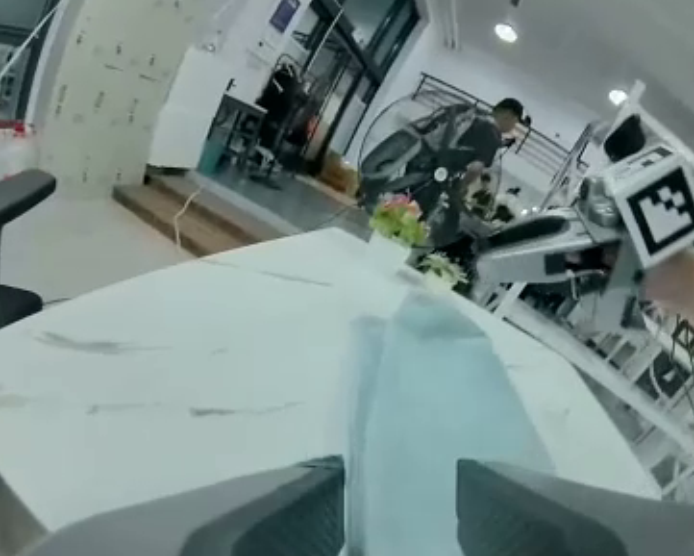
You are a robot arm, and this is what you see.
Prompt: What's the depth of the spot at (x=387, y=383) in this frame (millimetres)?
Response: I'd estimate 242 millimetres.

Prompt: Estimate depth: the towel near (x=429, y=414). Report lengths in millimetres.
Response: About 220 millimetres.

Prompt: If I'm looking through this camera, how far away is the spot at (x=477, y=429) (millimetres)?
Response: 222 millimetres or so.

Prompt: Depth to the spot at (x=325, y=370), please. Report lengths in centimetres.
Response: Its depth is about 23.4 centimetres.

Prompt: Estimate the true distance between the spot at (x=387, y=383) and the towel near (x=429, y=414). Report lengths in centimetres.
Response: Straight line: 4.6 centimetres.

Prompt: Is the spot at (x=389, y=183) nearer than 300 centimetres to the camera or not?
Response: Yes.

